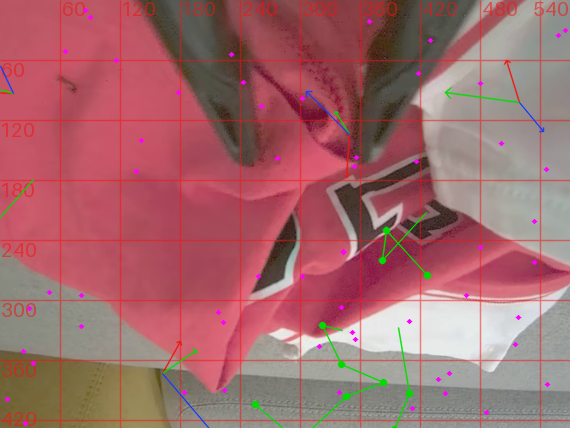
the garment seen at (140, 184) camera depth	131 millimetres
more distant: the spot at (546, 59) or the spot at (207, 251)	the spot at (207, 251)
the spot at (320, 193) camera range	120 millimetres
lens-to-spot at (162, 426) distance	556 millimetres
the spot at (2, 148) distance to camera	135 millimetres
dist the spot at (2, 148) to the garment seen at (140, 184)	48 millimetres
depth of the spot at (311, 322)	152 millimetres
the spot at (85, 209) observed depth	138 millimetres
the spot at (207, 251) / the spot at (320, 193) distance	38 millimetres
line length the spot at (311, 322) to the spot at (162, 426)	498 millimetres
